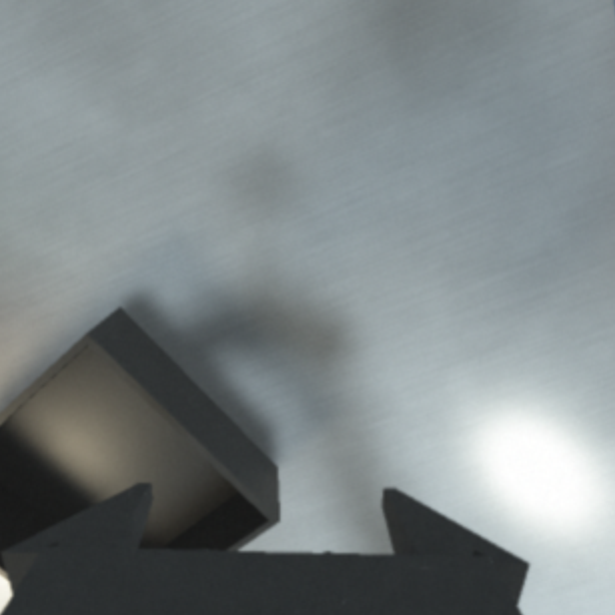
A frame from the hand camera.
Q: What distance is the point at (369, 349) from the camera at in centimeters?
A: 24.3 cm
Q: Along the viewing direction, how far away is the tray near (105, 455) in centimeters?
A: 24.0 cm
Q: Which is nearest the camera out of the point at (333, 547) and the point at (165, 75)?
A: the point at (165, 75)
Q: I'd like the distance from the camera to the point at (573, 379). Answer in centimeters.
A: 25.8 cm
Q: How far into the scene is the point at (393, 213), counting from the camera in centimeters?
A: 22.8 cm
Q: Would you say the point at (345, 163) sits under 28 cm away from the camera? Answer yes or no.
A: yes
